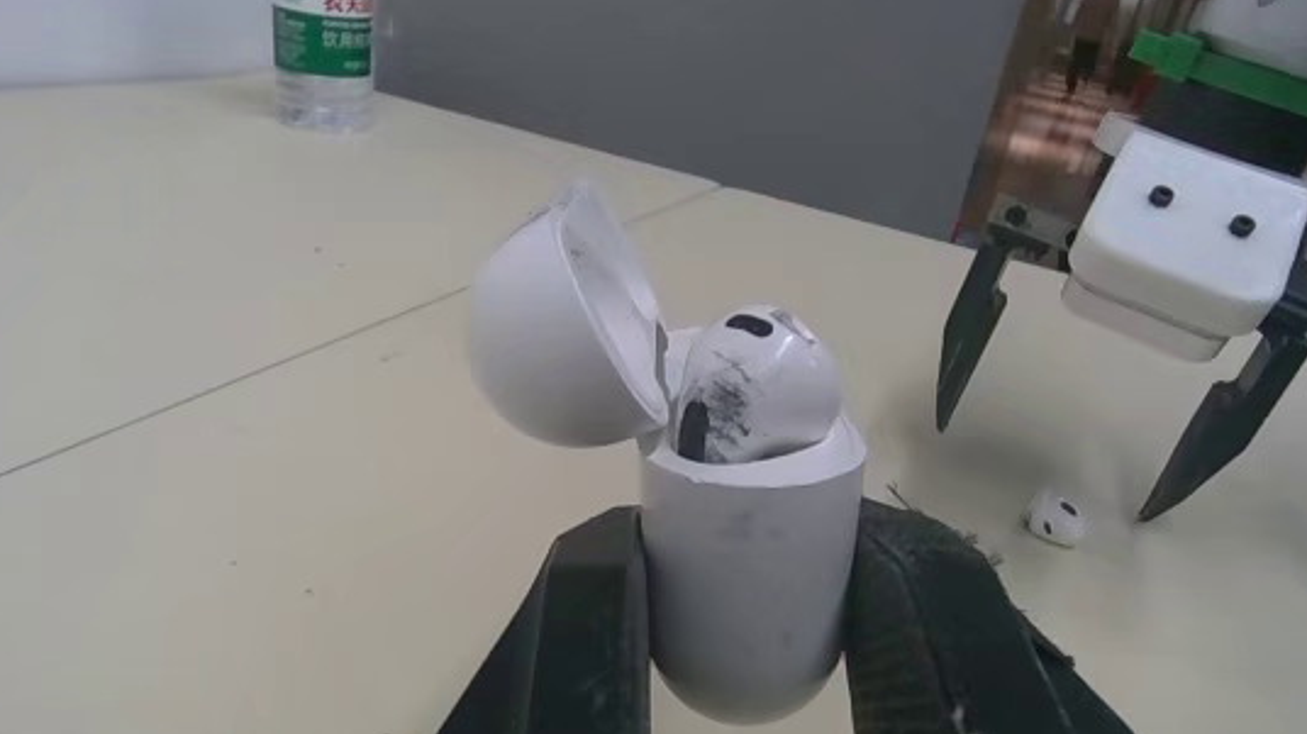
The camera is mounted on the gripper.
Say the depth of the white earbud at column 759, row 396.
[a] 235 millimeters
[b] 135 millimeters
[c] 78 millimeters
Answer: [c]
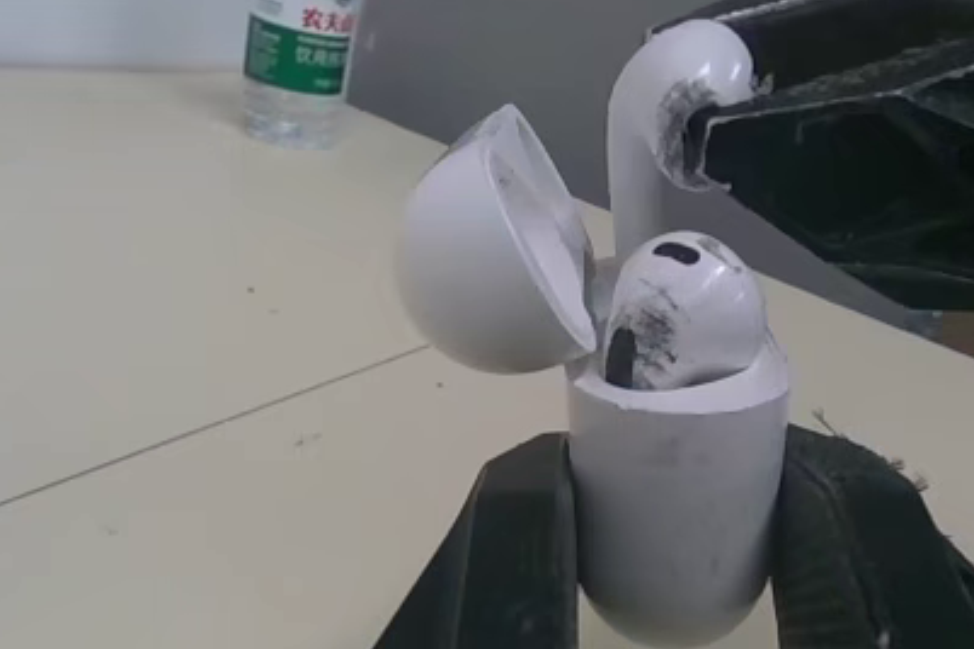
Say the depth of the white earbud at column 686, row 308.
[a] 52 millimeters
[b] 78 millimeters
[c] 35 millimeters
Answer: [b]
